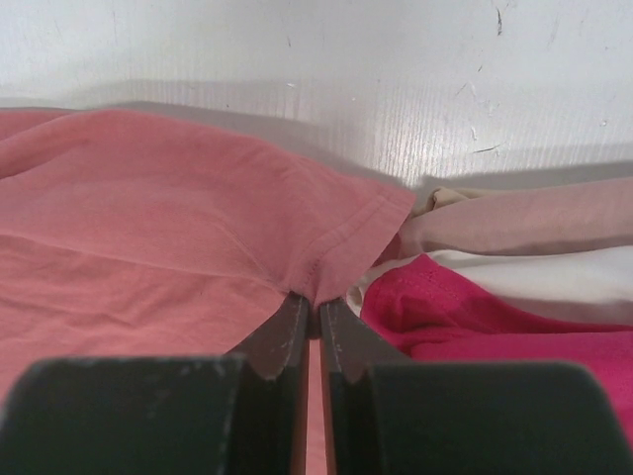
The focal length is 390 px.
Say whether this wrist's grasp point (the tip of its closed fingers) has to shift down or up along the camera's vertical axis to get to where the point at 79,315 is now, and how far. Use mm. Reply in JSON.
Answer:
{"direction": "down", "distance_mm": 39}

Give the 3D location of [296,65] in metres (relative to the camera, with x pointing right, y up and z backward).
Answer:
(-0.012, 0.103, -0.224)

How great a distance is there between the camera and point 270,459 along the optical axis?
0.052m

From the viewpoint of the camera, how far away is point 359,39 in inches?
8.57

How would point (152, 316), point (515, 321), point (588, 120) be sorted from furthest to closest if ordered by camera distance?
point (152, 316), point (588, 120), point (515, 321)

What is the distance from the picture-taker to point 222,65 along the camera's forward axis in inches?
8.94

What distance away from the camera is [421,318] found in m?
0.177

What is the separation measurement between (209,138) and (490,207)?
6.53 inches

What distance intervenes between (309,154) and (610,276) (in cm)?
17.1

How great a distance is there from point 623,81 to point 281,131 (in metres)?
0.199

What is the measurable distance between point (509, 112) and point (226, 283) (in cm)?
21.2

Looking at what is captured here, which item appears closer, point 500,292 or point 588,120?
point 500,292

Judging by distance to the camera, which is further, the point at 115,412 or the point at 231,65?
the point at 231,65

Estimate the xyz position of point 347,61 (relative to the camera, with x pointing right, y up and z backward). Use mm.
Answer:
(18, 104, -221)

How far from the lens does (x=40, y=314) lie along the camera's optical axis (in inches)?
11.49

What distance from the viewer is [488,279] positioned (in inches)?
7.33

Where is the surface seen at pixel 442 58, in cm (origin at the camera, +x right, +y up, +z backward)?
(7.2, 10.4, -21.7)

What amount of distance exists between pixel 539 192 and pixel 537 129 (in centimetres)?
4.7

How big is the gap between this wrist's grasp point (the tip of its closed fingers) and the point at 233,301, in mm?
140

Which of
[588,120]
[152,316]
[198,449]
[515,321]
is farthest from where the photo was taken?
[152,316]

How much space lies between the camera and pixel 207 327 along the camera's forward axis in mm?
283

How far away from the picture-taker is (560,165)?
0.756 ft

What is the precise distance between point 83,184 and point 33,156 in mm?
35

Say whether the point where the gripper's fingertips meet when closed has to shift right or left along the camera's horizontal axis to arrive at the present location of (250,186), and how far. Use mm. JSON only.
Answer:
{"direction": "left", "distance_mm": 39}

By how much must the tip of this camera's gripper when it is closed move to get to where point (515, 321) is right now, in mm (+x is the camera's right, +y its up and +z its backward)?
(98, -22, -36)

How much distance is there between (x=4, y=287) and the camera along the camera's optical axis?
11.23 inches

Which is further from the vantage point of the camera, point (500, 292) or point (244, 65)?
point (244, 65)
